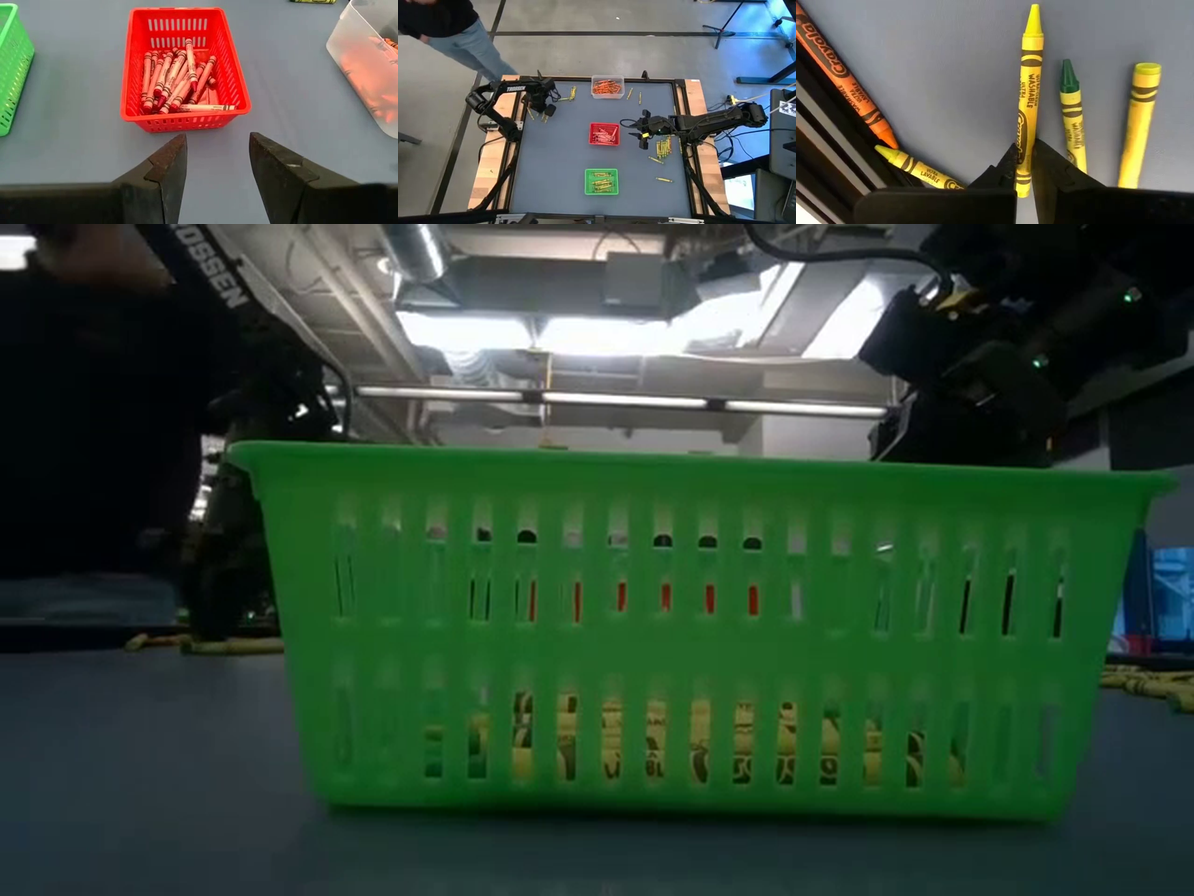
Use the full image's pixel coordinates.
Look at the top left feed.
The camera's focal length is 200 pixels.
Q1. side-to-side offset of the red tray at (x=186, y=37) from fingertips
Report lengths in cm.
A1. left 3 cm

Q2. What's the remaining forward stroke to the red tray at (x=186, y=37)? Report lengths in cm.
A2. 19 cm

